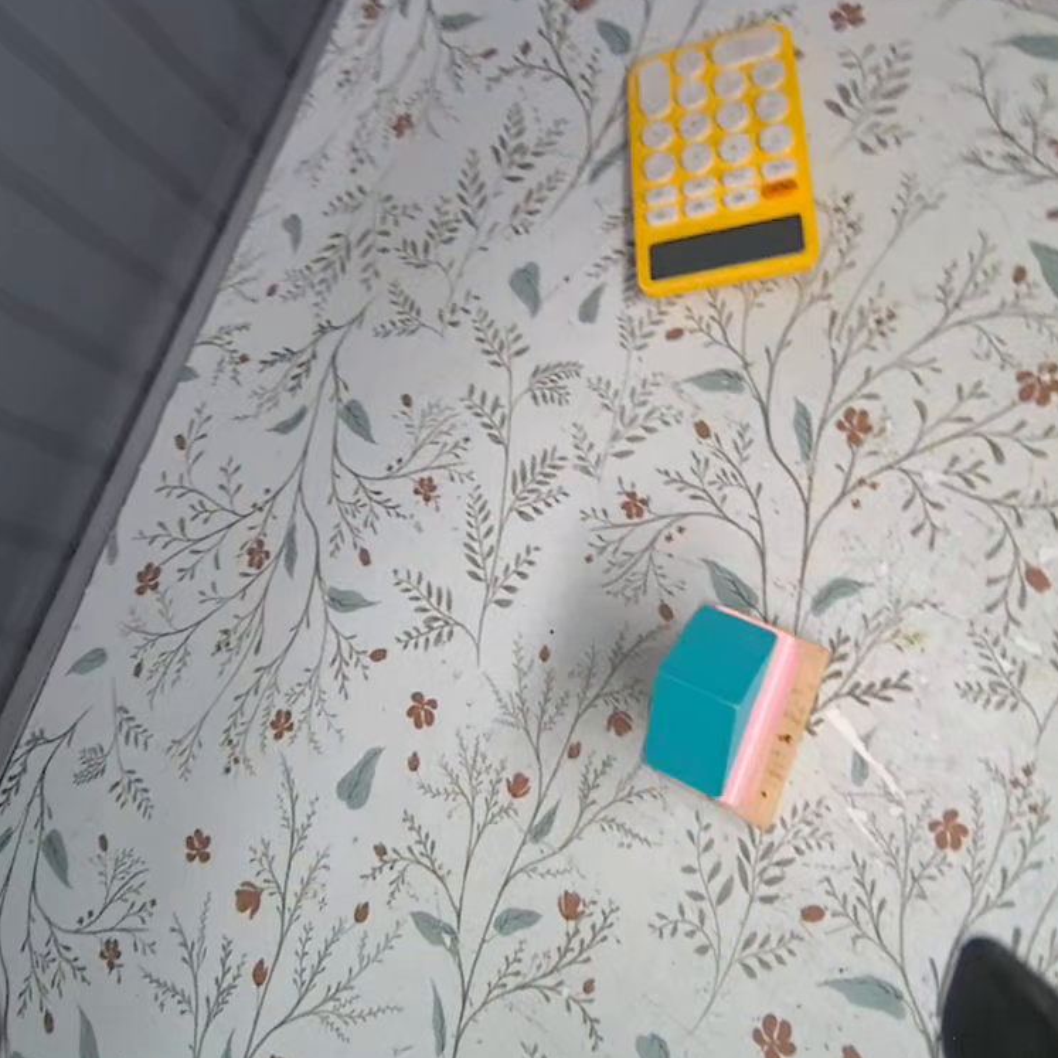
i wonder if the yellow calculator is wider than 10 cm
No
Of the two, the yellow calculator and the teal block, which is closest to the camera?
The teal block
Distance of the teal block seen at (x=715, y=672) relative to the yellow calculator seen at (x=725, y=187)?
25.0 cm
